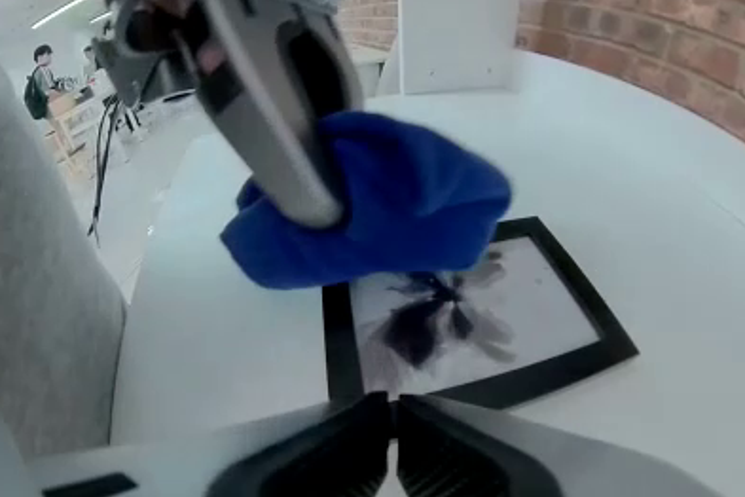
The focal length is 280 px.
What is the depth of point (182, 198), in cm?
25.6
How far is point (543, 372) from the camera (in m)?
0.136
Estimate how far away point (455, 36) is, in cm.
42.2
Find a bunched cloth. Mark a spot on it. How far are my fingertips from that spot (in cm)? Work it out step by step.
Where the fingertips would meet: at (380, 384), depth ≈ 10.7 cm
Bunched cloth: at (378, 202), depth ≈ 10.7 cm
Ahead = object depth - fingertip depth = 10.7 - 10.7 = 0.0 cm
Right of the fingertips ≈ -0.1 cm
Down from the fingertips ≈ -7.1 cm
Total distance = √(ahead² + right² + down²) = √(0.0² + (-0.1)² + (-7.1)²) = 7.1 cm
